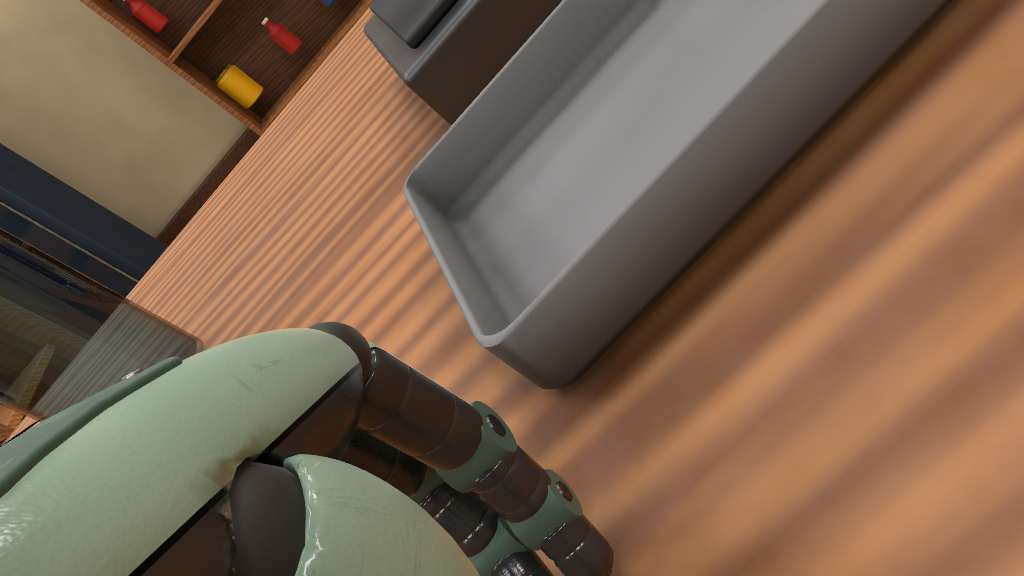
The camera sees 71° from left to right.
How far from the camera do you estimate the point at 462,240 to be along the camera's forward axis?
28.9cm

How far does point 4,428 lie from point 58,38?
3912 millimetres

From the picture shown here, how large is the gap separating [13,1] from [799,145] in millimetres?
5849

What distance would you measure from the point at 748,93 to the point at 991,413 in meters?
0.09

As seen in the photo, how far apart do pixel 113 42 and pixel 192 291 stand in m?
5.25

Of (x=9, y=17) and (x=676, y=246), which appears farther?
(x=9, y=17)

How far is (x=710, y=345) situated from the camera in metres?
0.18

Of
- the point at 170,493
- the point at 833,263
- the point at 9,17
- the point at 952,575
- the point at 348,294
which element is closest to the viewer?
the point at 170,493

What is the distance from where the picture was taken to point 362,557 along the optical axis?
0.07 meters

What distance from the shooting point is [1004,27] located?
16.8 cm

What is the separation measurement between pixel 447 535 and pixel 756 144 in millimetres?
135

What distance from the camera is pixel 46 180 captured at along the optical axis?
15.250 feet

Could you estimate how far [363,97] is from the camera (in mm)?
563

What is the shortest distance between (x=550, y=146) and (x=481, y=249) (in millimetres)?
50

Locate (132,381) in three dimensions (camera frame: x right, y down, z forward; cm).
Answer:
(-4.3, 1.1, 8.2)

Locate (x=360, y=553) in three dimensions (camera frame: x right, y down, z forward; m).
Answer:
(-0.016, 0.027, 0.074)

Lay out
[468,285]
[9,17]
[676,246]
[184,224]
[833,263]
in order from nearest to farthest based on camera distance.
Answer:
[833,263]
[676,246]
[468,285]
[9,17]
[184,224]

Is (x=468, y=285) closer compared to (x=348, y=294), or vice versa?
(x=468, y=285)

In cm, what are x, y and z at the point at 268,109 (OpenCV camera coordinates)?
(-170.3, -124.8, 505.3)

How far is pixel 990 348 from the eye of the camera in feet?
0.43

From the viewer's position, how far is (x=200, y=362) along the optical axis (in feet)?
0.29

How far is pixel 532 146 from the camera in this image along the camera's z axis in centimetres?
29.9

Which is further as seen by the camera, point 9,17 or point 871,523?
point 9,17
